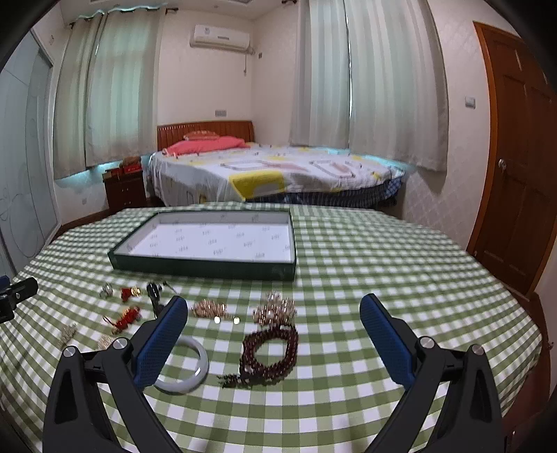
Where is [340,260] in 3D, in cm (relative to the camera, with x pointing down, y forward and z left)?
(3.6, 35.3, -11.8)

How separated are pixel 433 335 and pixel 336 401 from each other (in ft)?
0.508

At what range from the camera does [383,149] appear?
141.4 centimetres

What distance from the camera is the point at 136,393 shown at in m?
0.041

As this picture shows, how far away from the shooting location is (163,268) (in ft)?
0.993

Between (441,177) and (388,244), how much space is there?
135.0 centimetres

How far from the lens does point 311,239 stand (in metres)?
0.425

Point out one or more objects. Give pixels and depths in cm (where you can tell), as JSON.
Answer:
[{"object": "white bangle", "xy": [195, 369]}, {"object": "silver ring", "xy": [107, 290]}, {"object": "wooden door", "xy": [515, 157]}, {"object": "bed", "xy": [279, 174], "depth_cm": 75.5}, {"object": "nightstand", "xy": [125, 190], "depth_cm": 179.0}, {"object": "tray", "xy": [202, 269], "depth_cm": 29.8}]

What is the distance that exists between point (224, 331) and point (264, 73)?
122.62 inches

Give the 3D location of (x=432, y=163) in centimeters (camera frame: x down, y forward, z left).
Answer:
(-53.8, 113.1, -115.6)

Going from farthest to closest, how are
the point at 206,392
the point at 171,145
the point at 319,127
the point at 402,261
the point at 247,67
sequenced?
the point at 247,67, the point at 171,145, the point at 319,127, the point at 402,261, the point at 206,392

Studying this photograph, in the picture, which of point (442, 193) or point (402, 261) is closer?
point (402, 261)

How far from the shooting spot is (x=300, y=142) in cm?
210.4

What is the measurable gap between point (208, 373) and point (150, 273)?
21.1 cm

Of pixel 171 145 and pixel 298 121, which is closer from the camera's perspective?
pixel 298 121

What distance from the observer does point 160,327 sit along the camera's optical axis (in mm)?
79

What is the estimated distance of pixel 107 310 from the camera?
225mm

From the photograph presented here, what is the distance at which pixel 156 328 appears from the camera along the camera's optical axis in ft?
0.252
